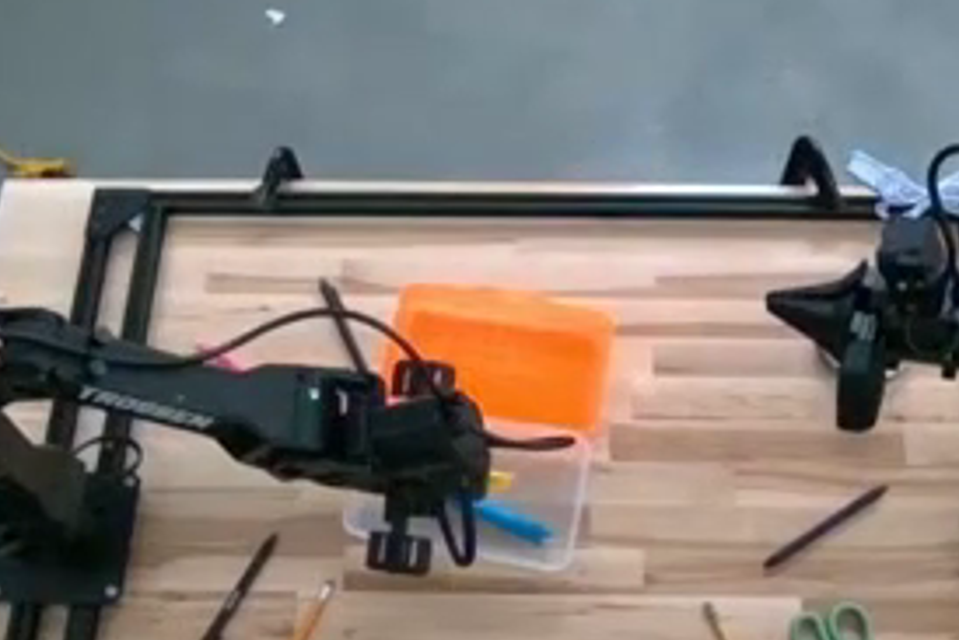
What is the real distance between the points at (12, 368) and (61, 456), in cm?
26.0
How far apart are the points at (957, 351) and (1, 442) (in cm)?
69.2
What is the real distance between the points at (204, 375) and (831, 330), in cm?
45.7
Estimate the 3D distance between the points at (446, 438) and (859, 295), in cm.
32.9
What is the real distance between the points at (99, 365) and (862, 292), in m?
0.54
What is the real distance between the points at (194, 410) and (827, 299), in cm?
46.9
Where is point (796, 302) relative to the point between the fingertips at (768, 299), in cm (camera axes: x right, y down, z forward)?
1.7, 0.4, -2.1
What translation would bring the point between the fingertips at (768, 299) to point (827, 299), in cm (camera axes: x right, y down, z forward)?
4.2, 0.1, -1.7
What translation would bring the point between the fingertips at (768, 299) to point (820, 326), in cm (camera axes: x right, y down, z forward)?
3.6, 2.3, -2.0
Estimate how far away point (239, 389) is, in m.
0.76
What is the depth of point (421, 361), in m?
0.95
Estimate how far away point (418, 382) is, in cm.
94.9
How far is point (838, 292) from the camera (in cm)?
84.3
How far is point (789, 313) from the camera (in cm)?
85.5
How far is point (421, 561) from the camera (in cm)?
92.6
